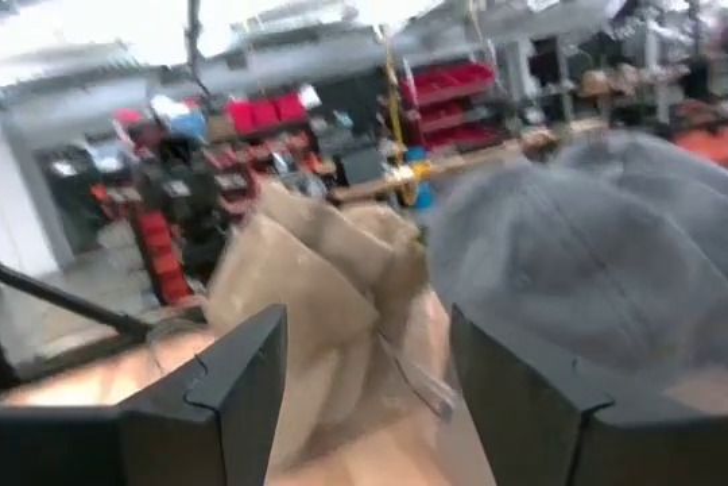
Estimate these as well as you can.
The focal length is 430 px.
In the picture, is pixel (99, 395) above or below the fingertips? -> below
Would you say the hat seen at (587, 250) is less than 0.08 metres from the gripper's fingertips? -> no
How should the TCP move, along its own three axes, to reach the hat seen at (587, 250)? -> right by 0.133 metres / down by 0.029 metres / forward by 0.123 metres
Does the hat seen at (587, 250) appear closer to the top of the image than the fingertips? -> yes
